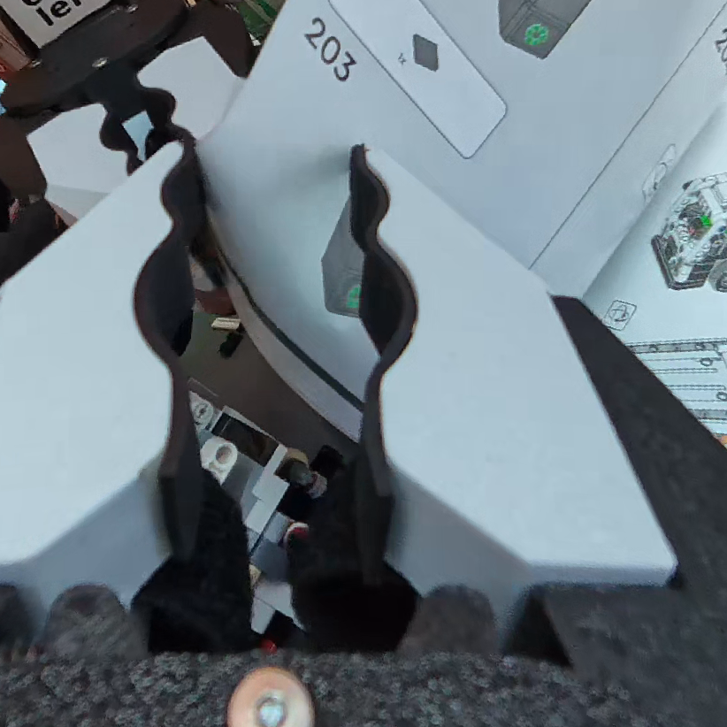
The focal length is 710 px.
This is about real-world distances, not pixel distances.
(1) Can you estimate how far the point at (724, 9) is from the point at (95, 326)?
Solution: 18.3 cm.
(2) Does the point at (269, 98) appear closer to the camera than the point at (724, 9) in this picture? Write 1 for yes and 0 for no.
Solution: 1
(3) I need to know: is the point at (386, 421) over 10 cm from the camera? Write 1 for yes and 0 for no.
Solution: 0
(4) the point at (95, 326) or the point at (316, 347) nearer to camera
Solution: The point at (95, 326).
(5) Which sits closer to the camera, the point at (399, 29) or the point at (15, 336), in this frame?
Solution: The point at (15, 336).
(6) Distance of the point at (316, 347) relative to the point at (15, 336)?
Solution: 7.3 cm.
